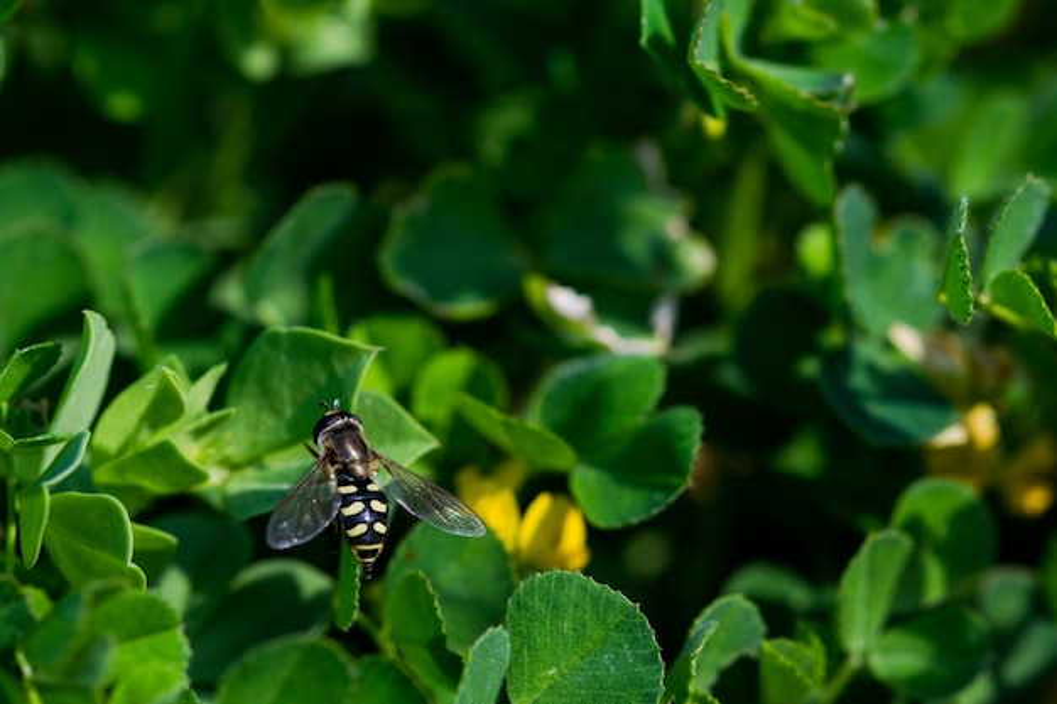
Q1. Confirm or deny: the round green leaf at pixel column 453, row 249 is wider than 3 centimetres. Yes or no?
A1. No.

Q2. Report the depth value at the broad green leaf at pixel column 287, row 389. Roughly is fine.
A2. 15 centimetres.

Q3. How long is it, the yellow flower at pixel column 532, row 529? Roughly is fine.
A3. 1 centimetre.

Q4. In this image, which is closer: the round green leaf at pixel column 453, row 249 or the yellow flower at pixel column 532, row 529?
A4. The yellow flower.

